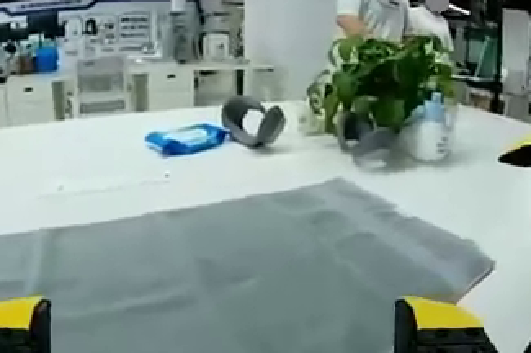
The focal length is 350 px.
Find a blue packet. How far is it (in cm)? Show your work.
Position in the image: (191, 139)
Endpoints: (150, 146), (227, 133)
Apparent size = sqrt((227 - 150)^2 + (146 - 133)^2) = 78 px
Real size: about 19.0 cm
Distance from the camera = focal length * real size / apparent size = 350 * 19.0 / 78 = 85.3 cm
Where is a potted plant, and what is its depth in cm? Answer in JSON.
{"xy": [376, 82], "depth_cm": 73.5}
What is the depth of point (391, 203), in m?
0.527
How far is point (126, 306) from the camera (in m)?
0.303
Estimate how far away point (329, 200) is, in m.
0.547
